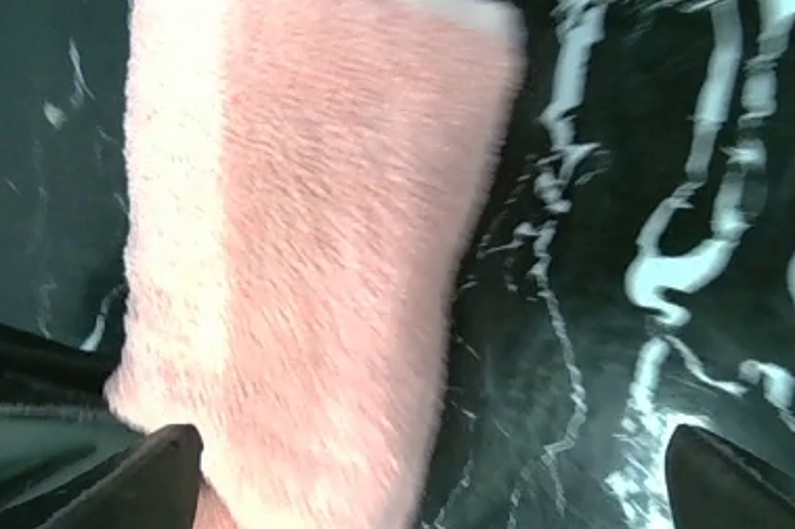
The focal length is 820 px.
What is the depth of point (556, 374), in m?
0.226
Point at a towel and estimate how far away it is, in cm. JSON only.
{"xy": [321, 78], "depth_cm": 16.6}
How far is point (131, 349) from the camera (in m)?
0.191
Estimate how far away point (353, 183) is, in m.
0.172
